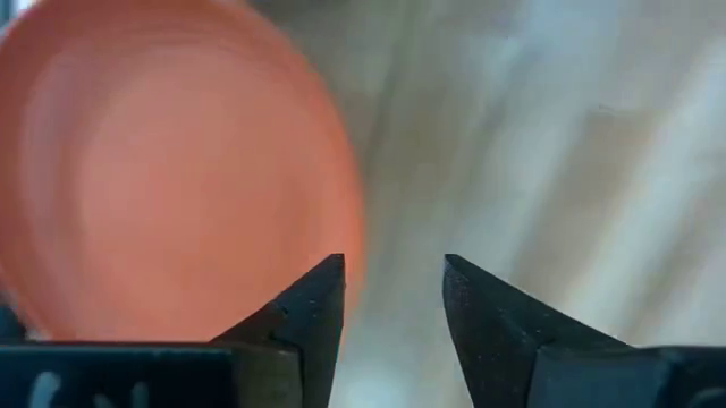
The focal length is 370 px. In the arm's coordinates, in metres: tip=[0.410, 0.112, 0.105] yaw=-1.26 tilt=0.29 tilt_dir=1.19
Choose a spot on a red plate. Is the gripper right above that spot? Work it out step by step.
Red plate: at (171, 170)
Going straight down, the gripper lands at: (425, 209)
Error right in the image ≈ -0.119 m
Error up in the image ≈ 0.026 m
Image right, in the arm's axes = (cos(yaw), sin(yaw)) = (cos(-1.26), sin(-1.26)) = (0.306, -0.952)
Image up, in the arm's axes = (-sin(yaw), cos(yaw)) = (0.952, 0.306)
Move = error right · image right + error up · image up = -0.119 · (0.306, -0.952) + 0.026 · (0.952, 0.306) = (-0.012, 0.121) m
New position = tip + move = (0.410, 0.112) + (-0.012, 0.121) = (0.398, 0.233) m
Distance to move = √((-0.012)² + 0.121²) = 0.122 m
Lined up (within 0.02 m)? 0.122 ≥ 0.02, so no
